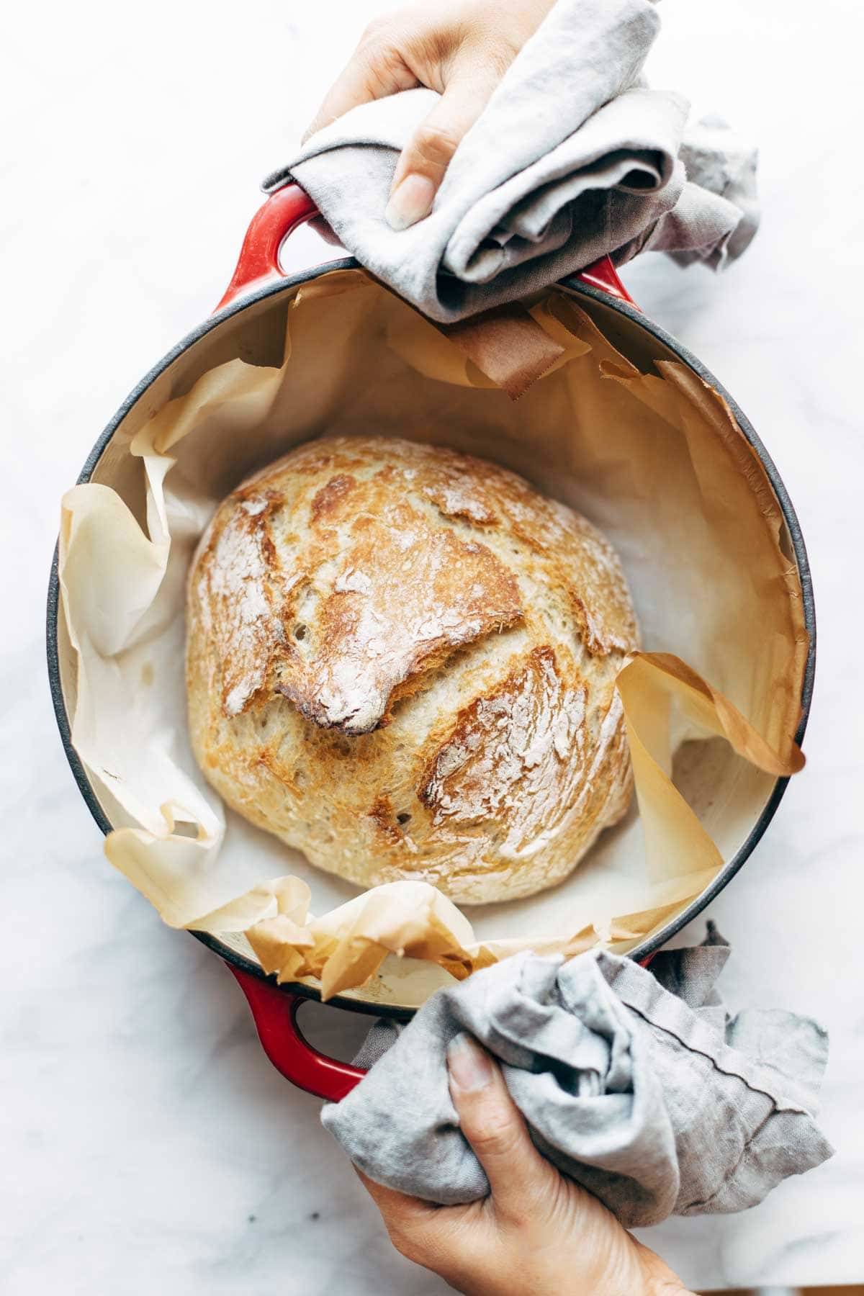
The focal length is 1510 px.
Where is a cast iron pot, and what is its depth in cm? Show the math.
Location: (241, 301)
Edges: (312, 204), (332, 1098)
Apparent size = √((332 - 312)² + (1098 - 204)²) = 894 px
True size ≈ 30.8 cm
Distance = focal length × true size / apparent size = 1510 × 30.8 / 894 = 52.0 cm
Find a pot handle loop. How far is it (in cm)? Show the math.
Location: (296, 1043)
Edges: (257, 1028), (645, 965)
Apparent size = √((645 - 257)² + (1028 - 965)²) = 393 px
True size ≈ 14.1 cm
Distance = focal length × true size / apparent size = 1510 × 14.1 / 393 = 54.2 cm
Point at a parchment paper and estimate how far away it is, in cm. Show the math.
Location: (573, 458)
Edges: (75, 696), (790, 561)
Apparent size = √((790 - 75)² + (696 - 561)²) = 728 px
True size ≈ 27.2 cm
Distance = focal length × true size / apparent size = 1510 × 27.2 / 728 = 56.4 cm
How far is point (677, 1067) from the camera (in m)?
0.519
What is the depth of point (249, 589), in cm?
55.6
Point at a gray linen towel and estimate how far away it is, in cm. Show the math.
Location: (601, 1086)
Edges: (329, 1106), (815, 1086)
Apparent size = √((815 - 329)² + (1106 - 1086)²) = 486 px
True size ≈ 16.4 cm
Distance = focal length × true size / apparent size = 1510 × 16.4 / 486 = 51.0 cm
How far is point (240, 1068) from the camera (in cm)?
61.3
